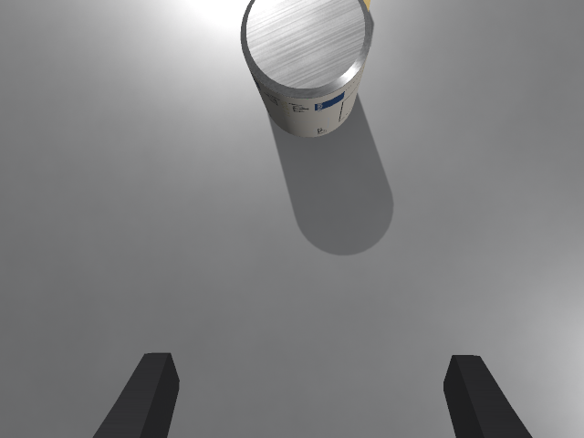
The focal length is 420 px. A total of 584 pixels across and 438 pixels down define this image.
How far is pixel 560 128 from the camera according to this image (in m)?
0.331

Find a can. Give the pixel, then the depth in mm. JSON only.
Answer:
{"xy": [307, 59], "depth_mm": 233}

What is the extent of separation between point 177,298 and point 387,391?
0.604ft

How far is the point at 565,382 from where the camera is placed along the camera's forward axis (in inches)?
12.82

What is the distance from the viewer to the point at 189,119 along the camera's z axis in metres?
0.349

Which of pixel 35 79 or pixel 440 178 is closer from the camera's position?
pixel 440 178

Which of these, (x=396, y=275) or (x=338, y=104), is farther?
(x=396, y=275)

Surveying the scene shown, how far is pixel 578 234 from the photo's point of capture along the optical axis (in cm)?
32.8

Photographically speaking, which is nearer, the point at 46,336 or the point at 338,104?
the point at 338,104

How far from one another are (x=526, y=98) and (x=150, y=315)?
34.9cm

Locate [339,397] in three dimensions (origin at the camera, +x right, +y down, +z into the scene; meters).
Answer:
(0.038, 0.142, 0.336)

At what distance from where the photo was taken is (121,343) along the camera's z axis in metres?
0.348

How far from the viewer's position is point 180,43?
35.1cm

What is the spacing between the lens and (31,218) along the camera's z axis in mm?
356

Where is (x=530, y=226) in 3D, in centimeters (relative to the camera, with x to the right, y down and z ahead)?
(18.7, 0.6, 33.0)

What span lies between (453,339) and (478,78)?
8.17 inches

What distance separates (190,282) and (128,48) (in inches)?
7.96

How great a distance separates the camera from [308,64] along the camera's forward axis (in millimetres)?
233
